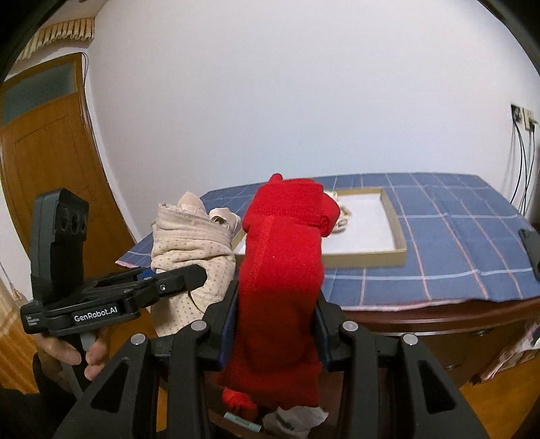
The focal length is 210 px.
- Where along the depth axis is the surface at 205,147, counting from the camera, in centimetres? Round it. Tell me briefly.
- In camera coordinates, the surface at 205,147 has a depth of 89cm.
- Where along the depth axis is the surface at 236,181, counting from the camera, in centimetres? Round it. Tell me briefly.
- In camera coordinates, the surface at 236,181 has a depth of 93cm.
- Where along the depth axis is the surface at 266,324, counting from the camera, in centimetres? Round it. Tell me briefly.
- In camera coordinates, the surface at 266,324 has a depth of 9cm.
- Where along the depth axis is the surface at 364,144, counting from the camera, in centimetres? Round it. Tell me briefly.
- In camera coordinates, the surface at 364,144 has a depth of 65cm.
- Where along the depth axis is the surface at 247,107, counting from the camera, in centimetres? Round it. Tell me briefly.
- In camera coordinates, the surface at 247,107 has a depth of 72cm.
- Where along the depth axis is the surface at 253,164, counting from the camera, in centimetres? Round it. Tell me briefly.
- In camera coordinates, the surface at 253,164 has a depth of 86cm.
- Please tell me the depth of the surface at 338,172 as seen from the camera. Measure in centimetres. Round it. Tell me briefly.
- The distance from the camera to the surface at 338,172 is 75cm.
